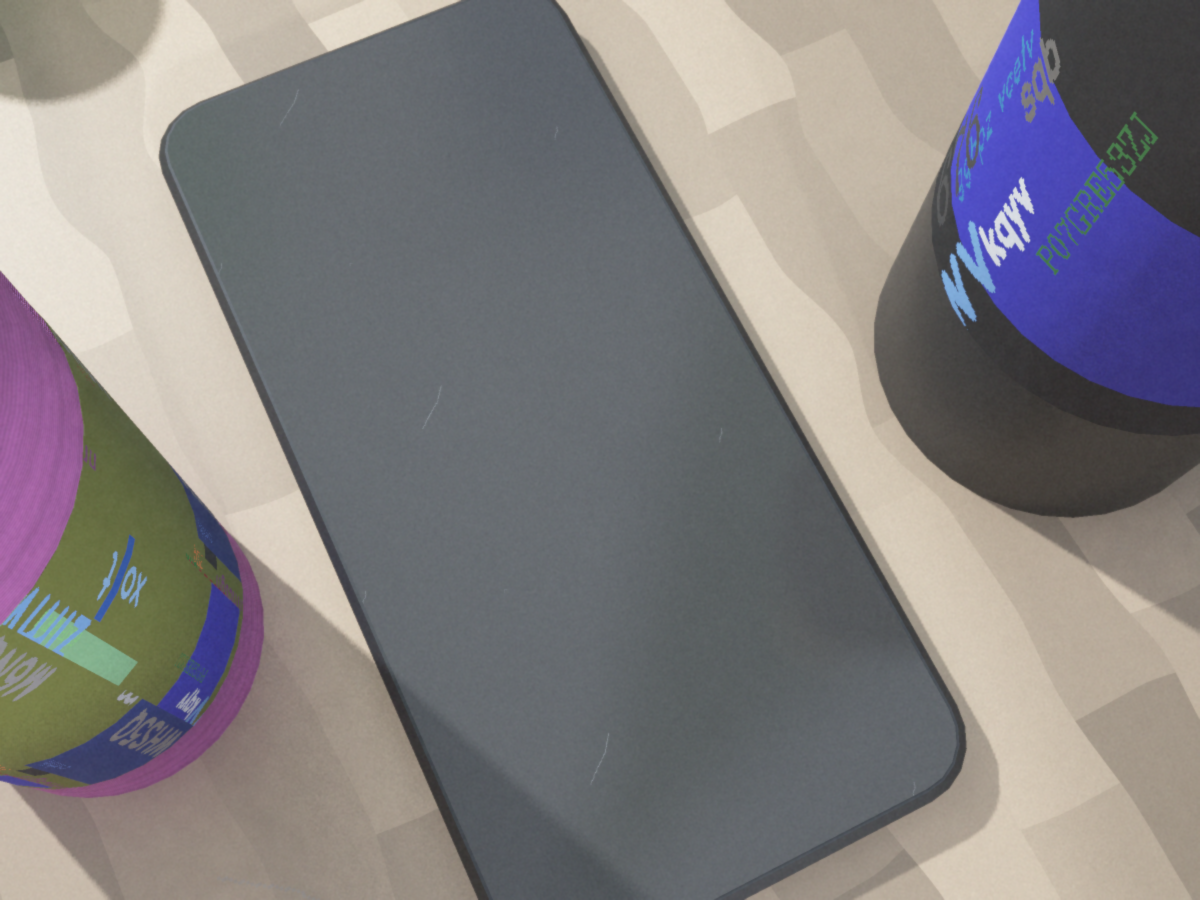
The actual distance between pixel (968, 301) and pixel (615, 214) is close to 0.068 m.
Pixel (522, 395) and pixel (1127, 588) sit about 0.102 m from each other.
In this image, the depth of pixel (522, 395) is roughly 0.221 m.
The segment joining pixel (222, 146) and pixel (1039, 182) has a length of 0.140 m.
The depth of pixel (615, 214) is 0.232 m.
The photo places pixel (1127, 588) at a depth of 0.221 m.
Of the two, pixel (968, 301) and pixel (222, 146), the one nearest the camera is pixel (968, 301).
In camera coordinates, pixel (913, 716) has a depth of 0.205 m.
